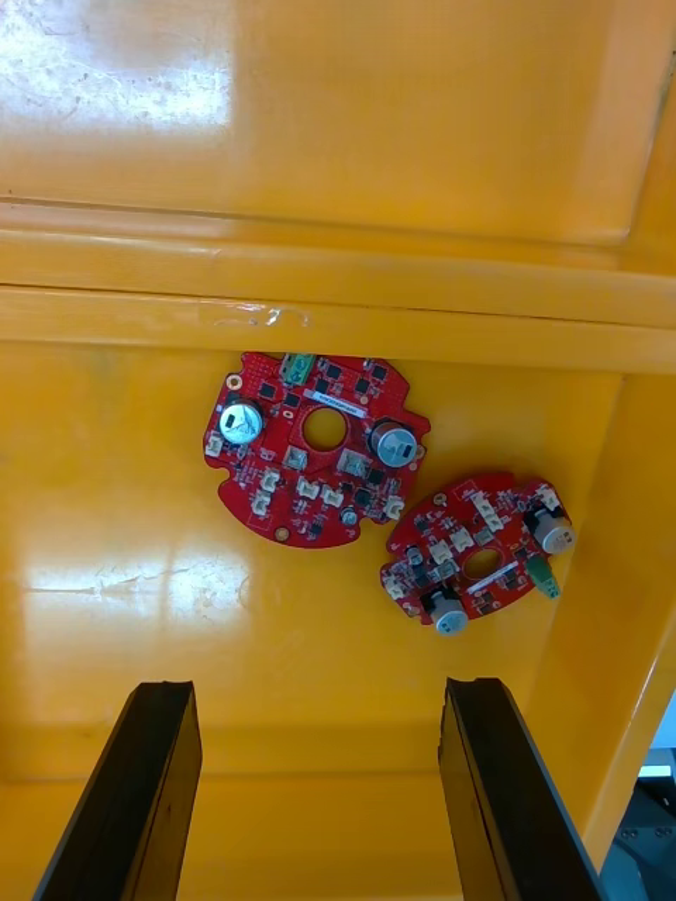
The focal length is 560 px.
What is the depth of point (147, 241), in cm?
14.8
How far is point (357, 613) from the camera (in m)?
0.279
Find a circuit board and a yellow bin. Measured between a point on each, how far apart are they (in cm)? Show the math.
Circuit board: pixel (259, 420), depth ≈ 21.9 cm
Yellow bin: pixel (513, 217), depth ≈ 21.3 cm
Gap across the image ≈ 12.6 cm
Depth gap = 21.9 - 21.3 = 0.6 cm
Total distance = √(gap across the image² + depth gap²) = √(12.6² + 0.6²) = 12.6 cm
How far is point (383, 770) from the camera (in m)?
0.325
